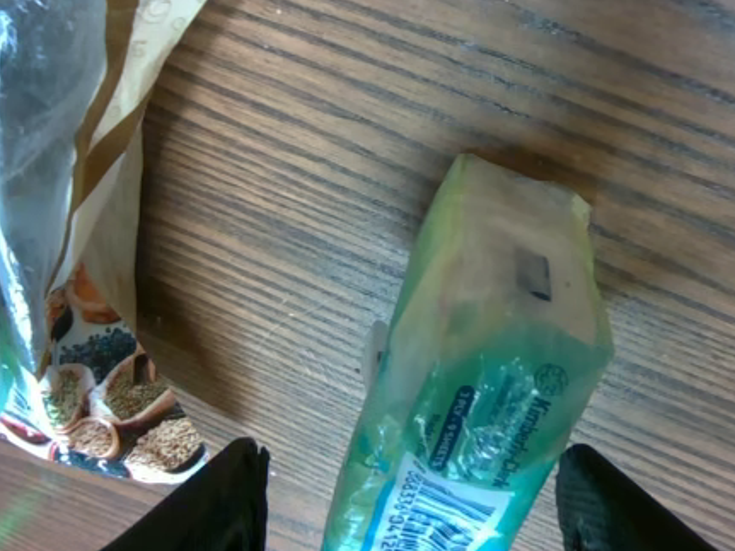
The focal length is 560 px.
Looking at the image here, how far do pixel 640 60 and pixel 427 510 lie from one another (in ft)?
0.26

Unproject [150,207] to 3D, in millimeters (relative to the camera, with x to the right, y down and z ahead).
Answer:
(-53, -17, 142)

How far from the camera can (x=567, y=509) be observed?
89 millimetres

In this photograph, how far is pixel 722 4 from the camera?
78 millimetres

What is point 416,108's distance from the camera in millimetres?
104

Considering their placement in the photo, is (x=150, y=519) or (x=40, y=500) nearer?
(x=150, y=519)

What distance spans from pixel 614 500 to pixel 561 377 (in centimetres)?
1.8

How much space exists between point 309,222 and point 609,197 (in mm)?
64

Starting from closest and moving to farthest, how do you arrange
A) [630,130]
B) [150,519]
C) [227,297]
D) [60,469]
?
[150,519] < [630,130] < [227,297] < [60,469]

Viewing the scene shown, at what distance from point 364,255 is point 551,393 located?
0.212ft

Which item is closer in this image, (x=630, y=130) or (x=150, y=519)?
(x=150, y=519)

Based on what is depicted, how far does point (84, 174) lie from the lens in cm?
10.6

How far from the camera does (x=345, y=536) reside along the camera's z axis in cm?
9.0

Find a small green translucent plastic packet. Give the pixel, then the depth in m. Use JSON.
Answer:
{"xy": [495, 355], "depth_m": 0.067}

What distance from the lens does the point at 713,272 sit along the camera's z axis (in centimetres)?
9.7

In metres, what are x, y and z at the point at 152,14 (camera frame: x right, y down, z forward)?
(-0.034, -0.042, 0.093)

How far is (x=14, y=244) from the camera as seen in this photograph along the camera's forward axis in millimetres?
98

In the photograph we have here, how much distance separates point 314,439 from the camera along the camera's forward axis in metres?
0.16
